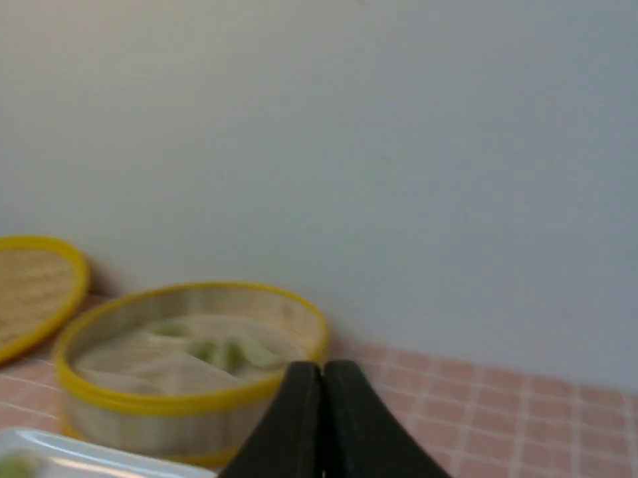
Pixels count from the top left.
depth gap the spot at pixel (x=42, y=198) vs the spot at pixel (x=155, y=83): 12.5 centimeters
camera-to-spot at pixel (x=242, y=295) distance: 70.8 centimeters
camera range to the basket at (x=184, y=399): 48.5 centimeters
camera-to-spot at pixel (x=287, y=62) distance: 62.7 centimeters
lens-to-spot at pixel (x=238, y=206) distance: 71.5 centimeters
